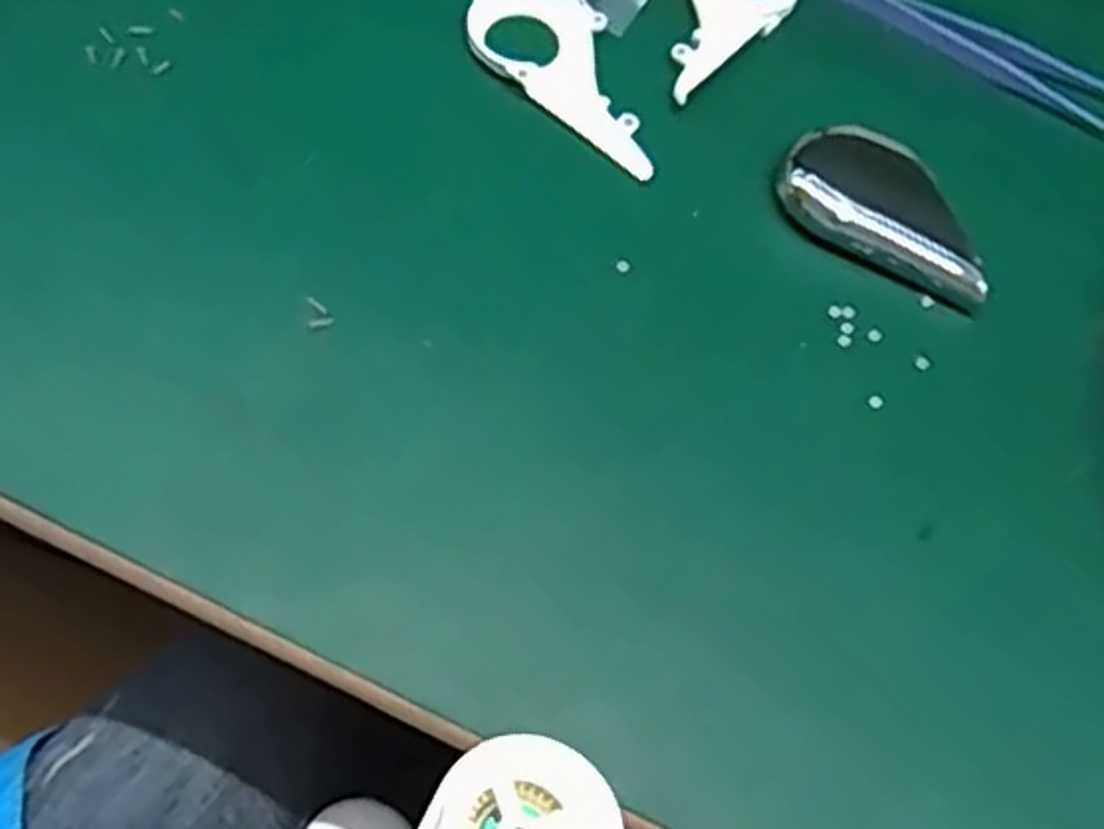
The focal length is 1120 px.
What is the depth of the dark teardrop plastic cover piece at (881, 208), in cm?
38.9
